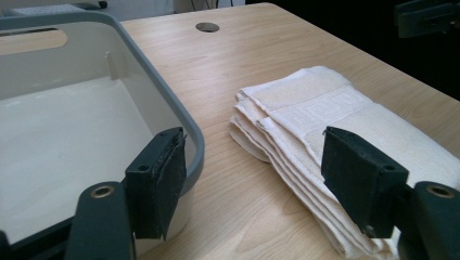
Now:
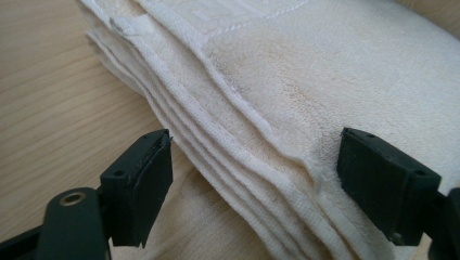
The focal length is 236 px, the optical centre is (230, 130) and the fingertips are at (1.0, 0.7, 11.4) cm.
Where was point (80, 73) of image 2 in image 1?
[219, 140]
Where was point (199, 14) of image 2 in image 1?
[297, 120]
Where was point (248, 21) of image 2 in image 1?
[320, 124]
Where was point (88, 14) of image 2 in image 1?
[237, 113]
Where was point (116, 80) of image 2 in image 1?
[238, 146]
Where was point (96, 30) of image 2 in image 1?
[239, 122]
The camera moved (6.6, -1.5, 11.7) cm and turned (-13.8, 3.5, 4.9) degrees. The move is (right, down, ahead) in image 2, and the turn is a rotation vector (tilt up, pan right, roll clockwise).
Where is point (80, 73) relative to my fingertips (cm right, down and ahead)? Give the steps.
Same point in image 1: (219, 140)
Lens distortion: small
Without the rotation = (219, 140) rotated by (13.8, -3.5, -4.9) degrees = (203, 84)
Shift in x = 203 - 80 = 123 px
Pixels from centre = 203 - 230 = -27 px
Depth = (focal length * move right - pixels from centre * move ahead) / shift = (236 * 6.6 - (-27) * 11.7) / 123 = (1557.6 - (-315.9)) / 123 = 1873.5 / 123 = 15.2 cm
Right of the camera = (x - centre x) * depth / focal length = (80 - 230) * 15.2 / 236 = -9.7 cm
Down from the camera = (y - centre y) * depth / focal length = (73 - 130) * 15.2 / 236 = -3.7 cm
Offset = (right, down, depth) - fingertips = (-9.7, -3.7, 15.2) - (1.0, 0.7, 11.4) = (-10.7, -4.4, 3.8) cm
Would closing now pinch that exact spot? no
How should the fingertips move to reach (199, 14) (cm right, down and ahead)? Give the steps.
Same point in image 1: (297, 120)
Lens distortion: small
Without the rotation = (297, 120) rotated by (13.8, -3.5, -4.9) degrees = (281, 57)
Shift in x = 281 - 199 = 82 px
Pixels from centre = 281 - 230 = 51 px
Depth = (focal length * move right - pixels from centre * move ahead) / shift = (236 * 6.6 - 51 * 11.7) / 82 = (1557.6 - 596.7) / 82 = 960.9 / 82 = 11.7 cm
Right of the camera = (x - centre x) * depth / focal length = (199 - 230) * 11.7 / 236 = -1.5 cm
Down from the camera = (y - centre y) * depth / focal length = (14 - 130) * 11.7 / 236 = -5.8 cm
Offset = (right, down, depth) - fingertips = (-1.5, -5.8, 11.7) - (1.0, 0.7, 11.4) = (-2.5, -6.5, 0.3) cm
Would closing now pinch that exact spot? no
